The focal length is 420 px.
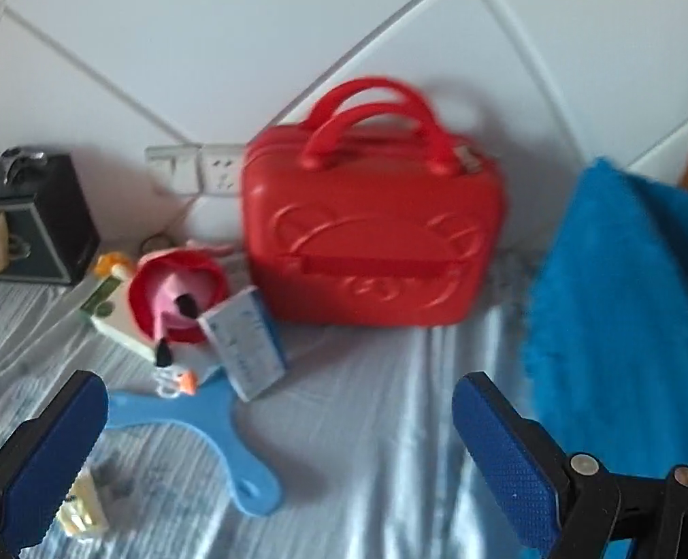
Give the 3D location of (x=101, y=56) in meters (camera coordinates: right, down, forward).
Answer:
(-0.279, -0.264, 0.385)

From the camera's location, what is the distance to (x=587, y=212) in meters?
0.321

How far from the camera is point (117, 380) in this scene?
44.2 cm

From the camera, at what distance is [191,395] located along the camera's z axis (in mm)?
438

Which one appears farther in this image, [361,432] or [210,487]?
[361,432]

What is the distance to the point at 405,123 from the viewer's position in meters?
0.436

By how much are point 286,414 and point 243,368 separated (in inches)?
2.82

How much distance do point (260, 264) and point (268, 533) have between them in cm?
27.9

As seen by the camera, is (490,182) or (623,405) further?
(490,182)

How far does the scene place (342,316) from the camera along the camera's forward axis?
1.627ft

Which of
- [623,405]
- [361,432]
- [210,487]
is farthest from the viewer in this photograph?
[361,432]

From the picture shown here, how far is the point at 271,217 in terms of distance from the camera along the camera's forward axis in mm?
393

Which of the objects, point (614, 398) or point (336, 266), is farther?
point (336, 266)

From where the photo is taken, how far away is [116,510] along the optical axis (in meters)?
0.341

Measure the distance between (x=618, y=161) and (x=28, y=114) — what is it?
0.867 meters

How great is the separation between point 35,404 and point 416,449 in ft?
1.493

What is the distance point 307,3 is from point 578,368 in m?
0.435

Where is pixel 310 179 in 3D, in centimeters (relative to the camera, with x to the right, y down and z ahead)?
(-2.9, -9.1, 37.4)

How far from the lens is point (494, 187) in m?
0.389

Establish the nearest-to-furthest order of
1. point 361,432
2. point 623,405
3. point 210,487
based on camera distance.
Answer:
point 623,405, point 210,487, point 361,432

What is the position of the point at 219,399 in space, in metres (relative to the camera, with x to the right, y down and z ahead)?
(-0.135, 0.135, 0.440)

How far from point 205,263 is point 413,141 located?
0.244 metres

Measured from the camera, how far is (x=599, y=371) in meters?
0.273
